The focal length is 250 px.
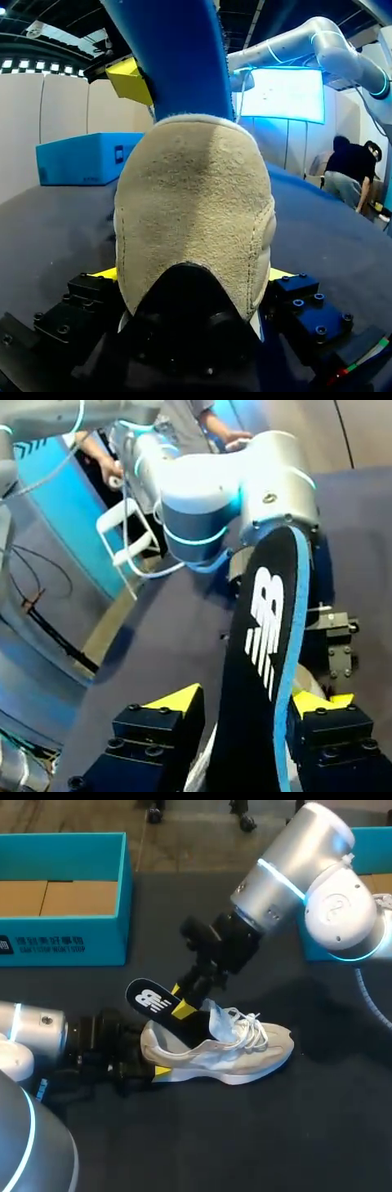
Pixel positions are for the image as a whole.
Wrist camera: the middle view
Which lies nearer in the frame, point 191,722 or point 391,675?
point 191,722

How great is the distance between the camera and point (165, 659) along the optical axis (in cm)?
37.8

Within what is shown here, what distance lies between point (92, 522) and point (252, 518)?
8.368 feet

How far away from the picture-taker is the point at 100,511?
2452 mm

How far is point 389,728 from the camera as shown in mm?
148

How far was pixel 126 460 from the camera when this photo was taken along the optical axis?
0.51 metres

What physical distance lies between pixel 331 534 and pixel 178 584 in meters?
0.32

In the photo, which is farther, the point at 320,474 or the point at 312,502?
the point at 320,474

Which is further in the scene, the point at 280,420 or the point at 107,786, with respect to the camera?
the point at 280,420

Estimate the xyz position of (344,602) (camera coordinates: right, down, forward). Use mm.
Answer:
(190, 8, 276)

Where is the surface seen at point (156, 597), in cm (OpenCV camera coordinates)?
(-8.7, 0.4, 52.6)

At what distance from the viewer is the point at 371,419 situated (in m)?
0.91

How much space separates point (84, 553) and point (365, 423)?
2643mm

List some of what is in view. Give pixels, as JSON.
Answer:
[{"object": "insole", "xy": [262, 626]}]

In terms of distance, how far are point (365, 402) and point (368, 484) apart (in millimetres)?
1153

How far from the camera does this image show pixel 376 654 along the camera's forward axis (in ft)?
0.68

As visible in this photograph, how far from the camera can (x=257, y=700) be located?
0.292 ft

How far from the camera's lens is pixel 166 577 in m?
0.56
